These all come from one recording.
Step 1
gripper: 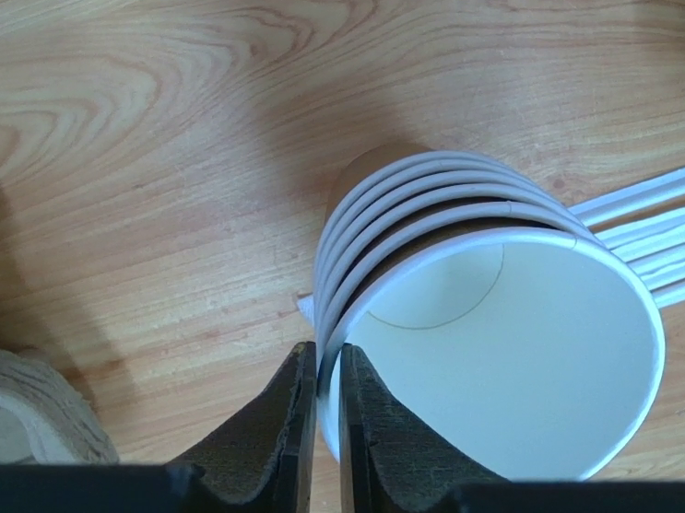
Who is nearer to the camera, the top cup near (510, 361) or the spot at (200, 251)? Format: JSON {"result": "top cup near (510, 361)"}
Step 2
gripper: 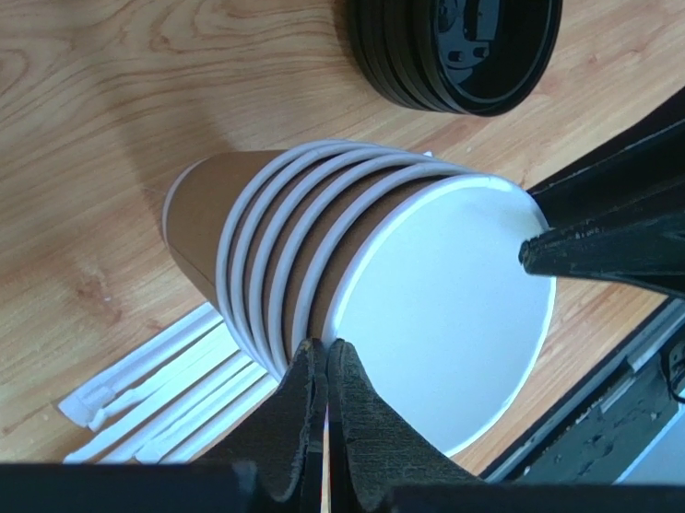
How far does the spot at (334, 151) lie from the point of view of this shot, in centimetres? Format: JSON {"result_cm": 19.1}
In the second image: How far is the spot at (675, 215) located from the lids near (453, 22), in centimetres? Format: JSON {"result_cm": 16.4}
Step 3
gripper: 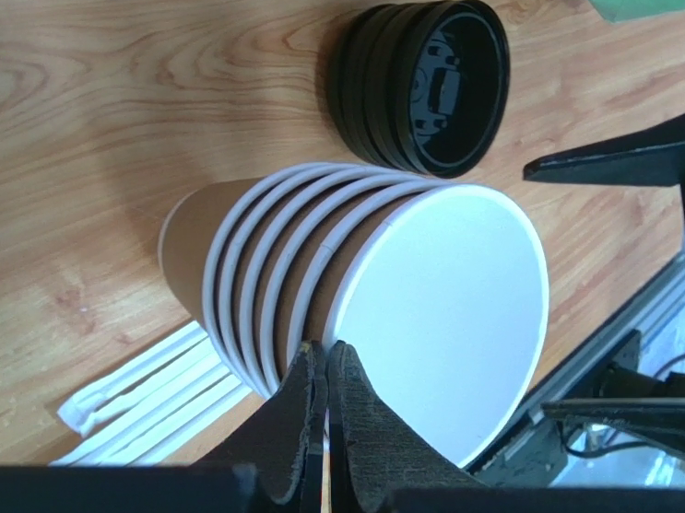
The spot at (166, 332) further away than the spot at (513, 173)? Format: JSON {"result": false}
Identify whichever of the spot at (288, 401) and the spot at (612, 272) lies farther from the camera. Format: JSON {"result": "spot at (612, 272)"}
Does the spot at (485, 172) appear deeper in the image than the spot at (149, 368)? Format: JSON {"result": true}
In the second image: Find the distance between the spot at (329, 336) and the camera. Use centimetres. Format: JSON {"result_cm": 14.2}
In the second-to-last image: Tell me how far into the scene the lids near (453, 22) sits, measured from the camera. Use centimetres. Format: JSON {"result_cm": 27.6}
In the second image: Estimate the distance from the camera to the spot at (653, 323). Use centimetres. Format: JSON {"result_cm": 58.7}
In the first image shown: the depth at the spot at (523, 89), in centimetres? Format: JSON {"result_cm": 28.3}
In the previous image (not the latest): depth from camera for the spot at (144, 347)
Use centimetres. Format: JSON {"result_cm": 28.1}
